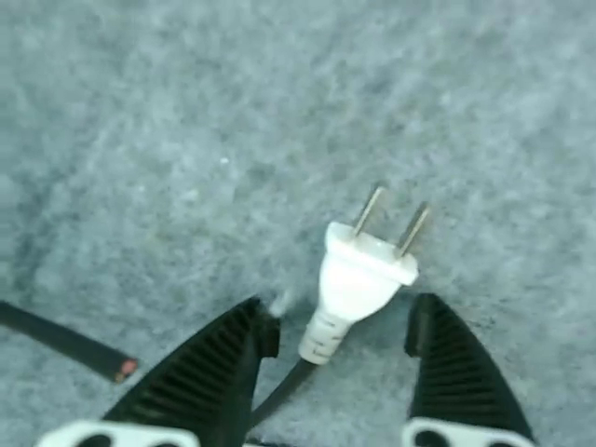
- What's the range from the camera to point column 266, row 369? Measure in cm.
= 12.9
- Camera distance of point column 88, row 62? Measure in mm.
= 96
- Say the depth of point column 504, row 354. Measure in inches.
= 4.7
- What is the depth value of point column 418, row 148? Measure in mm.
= 98
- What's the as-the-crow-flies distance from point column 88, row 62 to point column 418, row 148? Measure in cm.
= 7.8
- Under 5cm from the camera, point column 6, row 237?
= no
